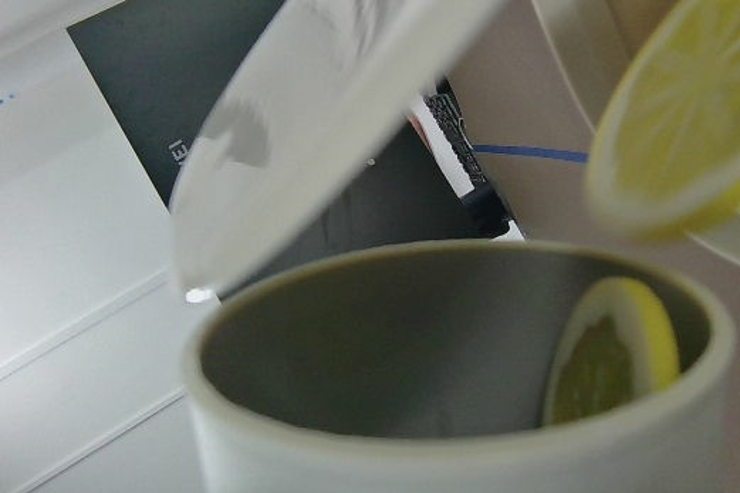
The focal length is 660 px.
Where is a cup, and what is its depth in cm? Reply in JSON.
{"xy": [367, 387], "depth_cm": 14.2}
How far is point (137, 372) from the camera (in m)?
2.556
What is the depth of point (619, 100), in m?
0.184
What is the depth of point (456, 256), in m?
0.142
